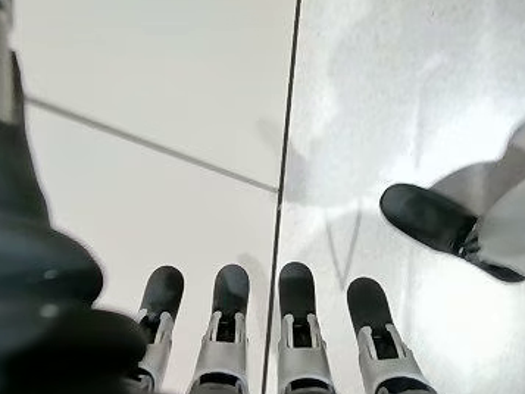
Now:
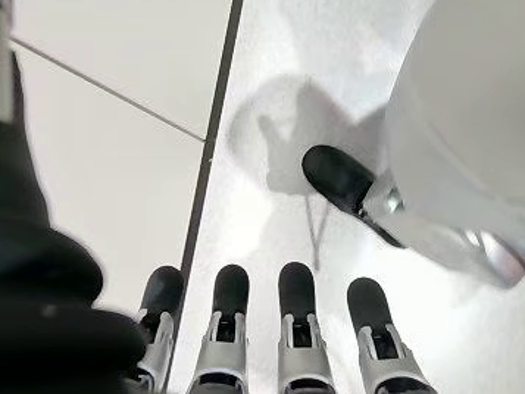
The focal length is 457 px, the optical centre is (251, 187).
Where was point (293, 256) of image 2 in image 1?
hidden
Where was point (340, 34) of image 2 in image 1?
[407, 61]
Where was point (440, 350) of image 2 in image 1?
out of view
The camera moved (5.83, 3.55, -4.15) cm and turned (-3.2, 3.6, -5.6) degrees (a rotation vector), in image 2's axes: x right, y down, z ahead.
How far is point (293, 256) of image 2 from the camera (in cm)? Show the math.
Same point in image 1: hidden, so can't triangulate
Depth by eye ~ 65.4 cm
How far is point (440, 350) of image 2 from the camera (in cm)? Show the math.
Same point in image 1: out of view, so can't triangulate
Depth by eye ~ 60.1 cm
